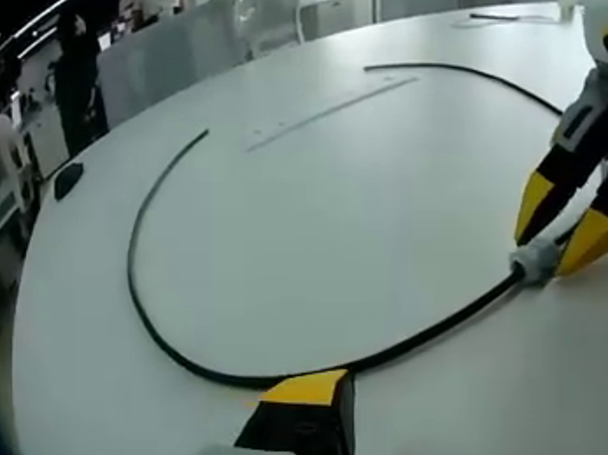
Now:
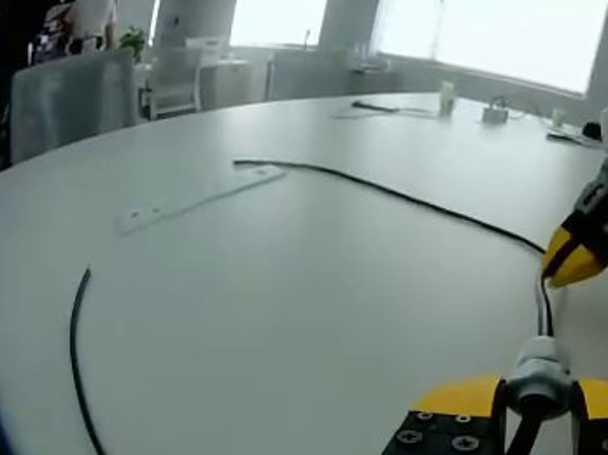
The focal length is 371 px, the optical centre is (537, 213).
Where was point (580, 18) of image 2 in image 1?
out of view
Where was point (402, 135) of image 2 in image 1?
[525, 40]
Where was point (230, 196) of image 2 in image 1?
[360, 102]
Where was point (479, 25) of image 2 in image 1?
out of view
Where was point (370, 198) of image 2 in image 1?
[507, 93]
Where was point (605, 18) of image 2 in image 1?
out of view
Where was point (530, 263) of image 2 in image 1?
out of view
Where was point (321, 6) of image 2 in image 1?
out of view
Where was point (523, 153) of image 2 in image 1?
out of view
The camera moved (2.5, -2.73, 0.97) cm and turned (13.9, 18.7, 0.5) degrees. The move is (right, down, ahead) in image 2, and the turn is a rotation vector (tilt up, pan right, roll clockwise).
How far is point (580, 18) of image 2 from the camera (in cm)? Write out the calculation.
Match in image 1: out of view, so can't triangulate
Depth ≈ 227.3 cm
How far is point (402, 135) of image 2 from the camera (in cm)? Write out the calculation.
Match in image 1: (525, 40)
Lens distortion: too large to triangulate
Depth ≈ 88.9 cm
